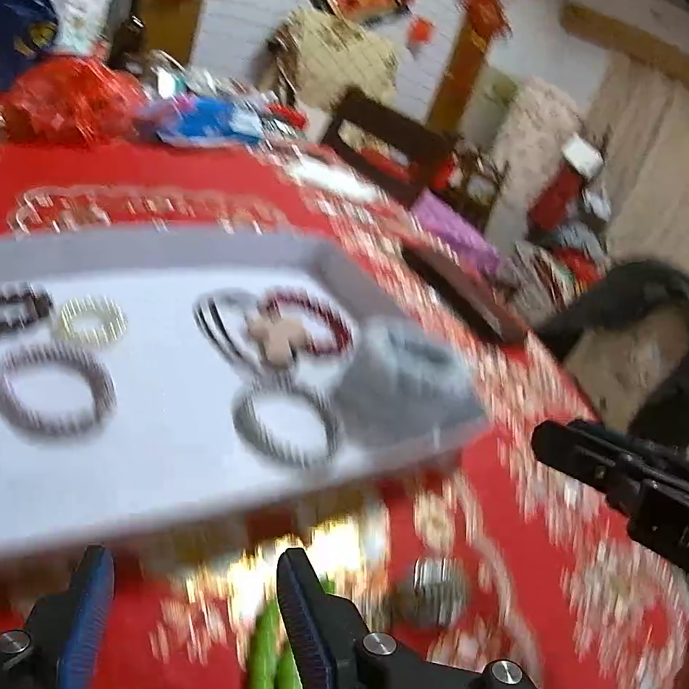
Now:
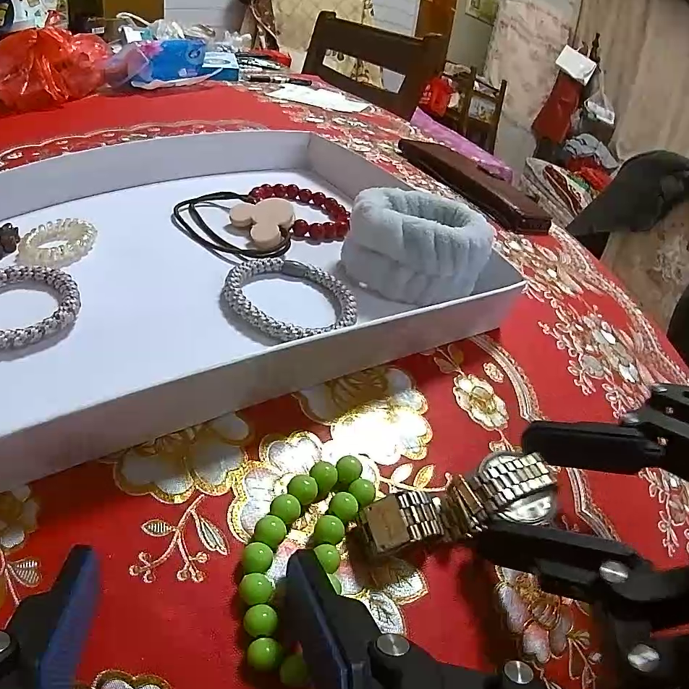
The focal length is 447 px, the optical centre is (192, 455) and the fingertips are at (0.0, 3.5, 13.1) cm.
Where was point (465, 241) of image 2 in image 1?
[446, 387]
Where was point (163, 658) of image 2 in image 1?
out of view
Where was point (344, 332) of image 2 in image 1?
[335, 464]
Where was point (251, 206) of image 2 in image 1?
[266, 314]
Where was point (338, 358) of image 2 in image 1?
[327, 487]
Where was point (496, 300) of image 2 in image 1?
[463, 438]
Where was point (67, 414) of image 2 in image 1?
[103, 520]
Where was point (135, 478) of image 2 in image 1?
[157, 570]
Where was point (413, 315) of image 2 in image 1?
[392, 450]
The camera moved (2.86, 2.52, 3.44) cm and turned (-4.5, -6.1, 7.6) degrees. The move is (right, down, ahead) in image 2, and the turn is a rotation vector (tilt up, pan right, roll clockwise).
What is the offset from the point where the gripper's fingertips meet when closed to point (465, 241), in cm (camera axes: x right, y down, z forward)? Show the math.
In image 1: (446, 387)
Lens distortion: too large to triangulate
Depth by eye ≈ 15.7 cm
Right of the camera ≈ 12.4 cm
Down from the camera ≈ -9.6 cm
Offset = (right, down, depth) - fingertips = (12.4, -9.6, 15.7) - (0.0, 3.5, 13.1) = (12.4, -13.1, 2.6) cm
Between the fingers? no
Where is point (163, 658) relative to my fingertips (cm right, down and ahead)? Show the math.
In image 1: out of view, so can't triangulate
Depth by eye ≈ 11.4 cm
Right of the camera ≈ -0.8 cm
Down from the camera ≈ 5.6 cm
Offset = (right, down, depth) - fingertips = (-0.8, 5.6, 11.4) - (0.0, 3.5, 13.1) = (-0.8, 2.1, -1.7) cm
Between the fingers? maybe
